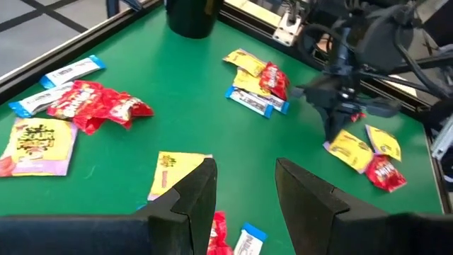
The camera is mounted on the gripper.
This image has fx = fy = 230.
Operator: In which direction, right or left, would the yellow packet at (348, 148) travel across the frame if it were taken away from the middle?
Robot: Right.
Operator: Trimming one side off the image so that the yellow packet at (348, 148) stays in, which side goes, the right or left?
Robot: Left.
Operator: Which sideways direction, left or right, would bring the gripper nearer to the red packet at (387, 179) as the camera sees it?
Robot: Right.
